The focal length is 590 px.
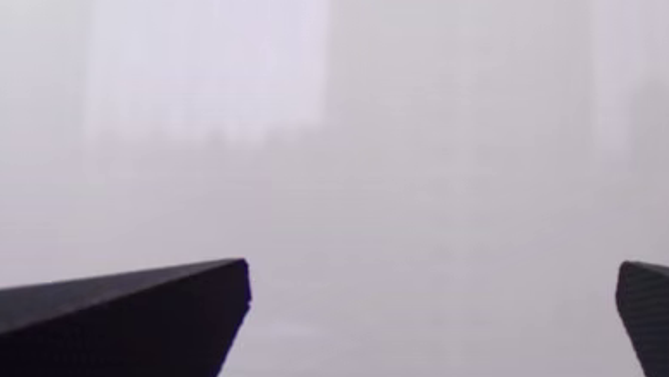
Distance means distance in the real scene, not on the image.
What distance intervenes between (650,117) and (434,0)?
285 mm

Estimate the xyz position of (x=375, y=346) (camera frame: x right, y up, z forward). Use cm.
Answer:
(4.1, -17.3, 63.1)

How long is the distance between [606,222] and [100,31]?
0.615 metres

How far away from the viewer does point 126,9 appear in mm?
625

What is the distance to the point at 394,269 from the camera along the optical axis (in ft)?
2.054

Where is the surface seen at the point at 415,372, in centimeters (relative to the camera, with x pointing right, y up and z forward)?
(8.4, -20.5, 63.1)

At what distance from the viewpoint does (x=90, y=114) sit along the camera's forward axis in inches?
24.87

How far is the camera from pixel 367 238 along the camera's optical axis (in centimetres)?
62.5

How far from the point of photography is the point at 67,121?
0.633 metres

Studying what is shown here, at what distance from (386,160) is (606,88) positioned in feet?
0.859

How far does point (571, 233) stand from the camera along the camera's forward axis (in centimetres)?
61.7

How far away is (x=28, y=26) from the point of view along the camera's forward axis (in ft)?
2.070

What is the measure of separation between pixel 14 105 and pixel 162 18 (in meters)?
0.217

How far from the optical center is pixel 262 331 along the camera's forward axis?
63.5 centimetres

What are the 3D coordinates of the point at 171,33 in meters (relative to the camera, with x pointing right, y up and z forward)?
(-0.185, 0.166, 0.624)

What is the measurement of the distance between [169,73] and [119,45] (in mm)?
72

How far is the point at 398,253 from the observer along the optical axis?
24.60 inches

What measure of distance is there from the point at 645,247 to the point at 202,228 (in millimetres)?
500
